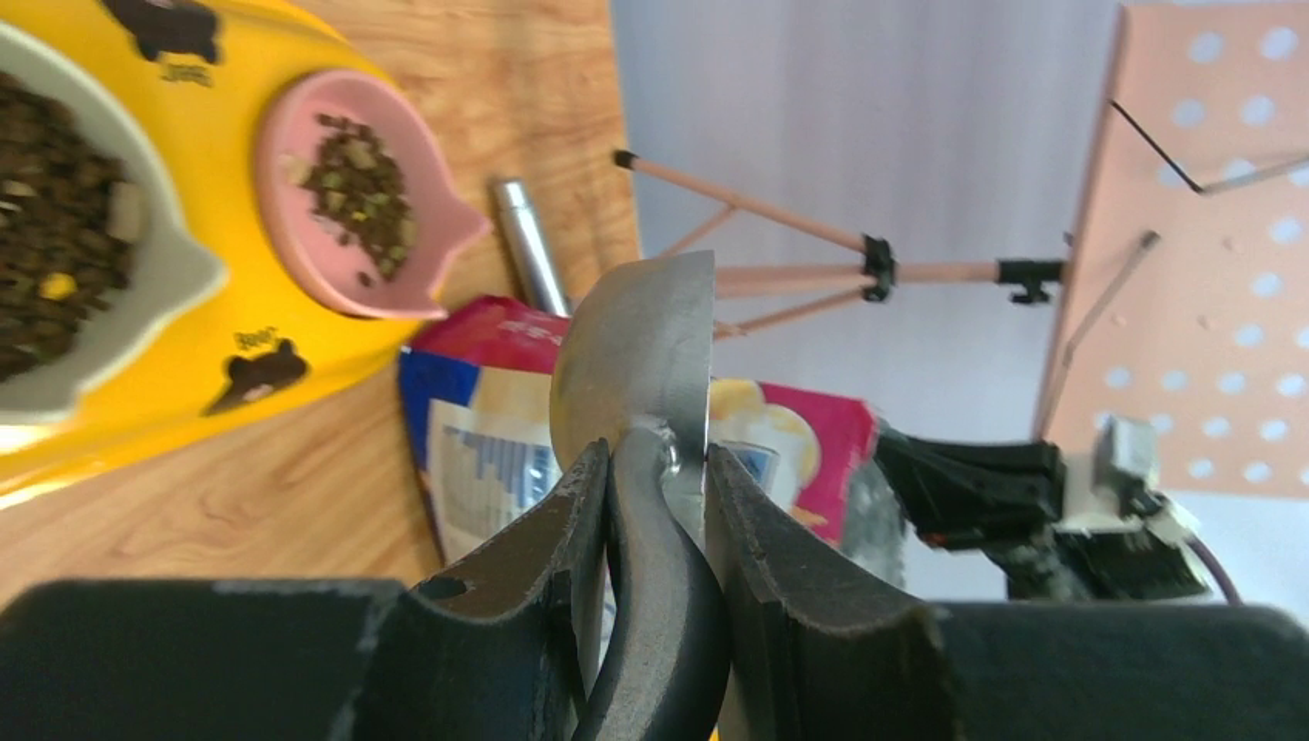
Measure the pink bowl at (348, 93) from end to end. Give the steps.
Physical span ≈ 13.1 cm
Opposite edges: (287, 90), (434, 318)
Span in pixels = √((434 - 287)² + (318 - 90)²) = 271 px
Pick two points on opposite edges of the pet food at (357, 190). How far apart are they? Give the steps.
Physical span ≈ 7.7 cm
Opposite edges: (321, 142), (406, 256)
Span in pixels = √((406 - 321)² + (256 - 142)²) = 142 px
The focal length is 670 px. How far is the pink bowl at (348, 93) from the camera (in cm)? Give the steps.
Distance = focal length × physical span / span in pixels = 670 × 13.1 / 271 = 32.4 cm
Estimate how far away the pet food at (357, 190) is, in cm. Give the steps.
Distance = focal length × physical span / span in pixels = 670 × 7.7 / 142 = 36.3 cm
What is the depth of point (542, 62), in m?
0.611
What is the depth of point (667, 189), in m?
0.848
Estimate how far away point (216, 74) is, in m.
0.283
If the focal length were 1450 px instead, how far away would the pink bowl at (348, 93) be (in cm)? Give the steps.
Distance = focal length × physical span / span in pixels = 1450 × 13.1 / 271 = 70.1 cm
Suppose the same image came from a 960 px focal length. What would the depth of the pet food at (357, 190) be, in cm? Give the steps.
Distance = focal length × physical span / span in pixels = 960 × 7.7 / 142 = 52.1 cm
